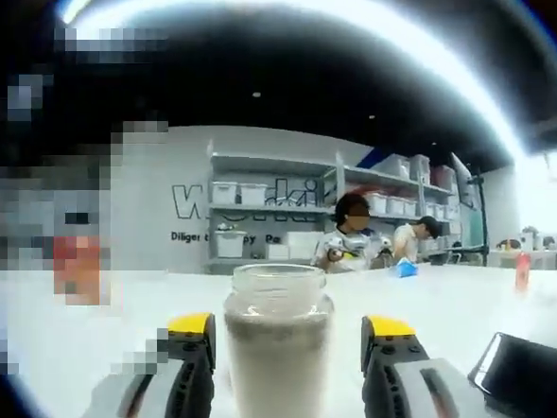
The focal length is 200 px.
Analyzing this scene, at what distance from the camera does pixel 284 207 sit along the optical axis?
2.183 m

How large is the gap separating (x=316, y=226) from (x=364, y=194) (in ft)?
3.180

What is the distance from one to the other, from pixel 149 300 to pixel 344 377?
520 millimetres

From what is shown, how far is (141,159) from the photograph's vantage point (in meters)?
2.250

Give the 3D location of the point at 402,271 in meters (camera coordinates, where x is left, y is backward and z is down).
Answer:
(-0.575, -0.769, 0.284)

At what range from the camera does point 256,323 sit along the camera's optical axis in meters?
0.097

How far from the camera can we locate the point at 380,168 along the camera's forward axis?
10.449ft

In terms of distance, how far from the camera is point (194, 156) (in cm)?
262.3

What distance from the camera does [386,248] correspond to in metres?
1.138

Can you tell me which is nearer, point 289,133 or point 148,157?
point 148,157

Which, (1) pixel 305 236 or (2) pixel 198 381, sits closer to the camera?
(2) pixel 198 381

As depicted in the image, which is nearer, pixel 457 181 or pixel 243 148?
pixel 457 181

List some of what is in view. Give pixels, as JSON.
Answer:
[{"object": "clear cup", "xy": [278, 343]}]

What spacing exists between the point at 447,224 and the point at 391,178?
72.17 inches

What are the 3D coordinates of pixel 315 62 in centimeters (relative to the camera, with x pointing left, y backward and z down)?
(-35.8, -167.1, -155.4)

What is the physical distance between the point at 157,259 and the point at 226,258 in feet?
3.996

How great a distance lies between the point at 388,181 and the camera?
8.622 ft

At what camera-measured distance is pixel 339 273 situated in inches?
37.98
